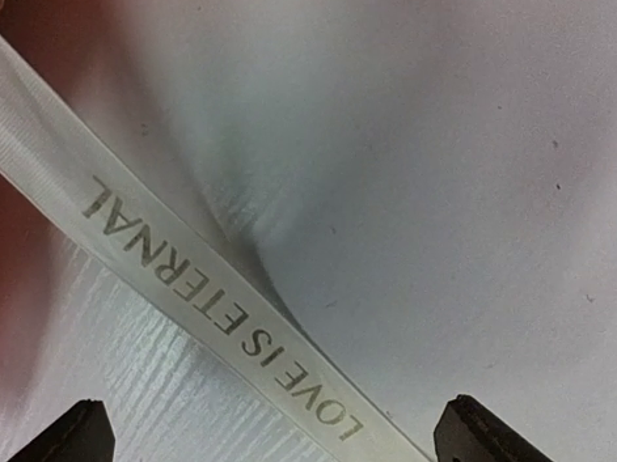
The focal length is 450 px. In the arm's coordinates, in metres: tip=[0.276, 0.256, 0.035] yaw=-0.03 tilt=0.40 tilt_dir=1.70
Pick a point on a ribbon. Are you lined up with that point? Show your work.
Ribbon: pixel (219, 305)
Going straight down, the gripper lands at: (289, 358)
Error right in the image ~ -0.021 m
Error up in the image ~ 0.017 m
Image right, in the arm's axes = (cos(yaw), sin(yaw)) = (cos(-0.03), sin(-0.03)) = (1.000, -0.030)
Image up, in the arm's axes = (-sin(yaw), cos(yaw)) = (0.030, 1.000)
Move = error right * image right + error up * image up = -0.021 * (1.000, -0.030) + 0.017 * (0.030, 1.000) = (-0.020, 0.018) m
New position = tip + move = (0.276, 0.256) + (-0.020, 0.018) = (0.256, 0.274) m
Length of the move = sqrt((-0.020)**2 + 0.018**2) = 0.027 m
Lined up (within 0.02 m)? 0.027 >= 0.02, so no
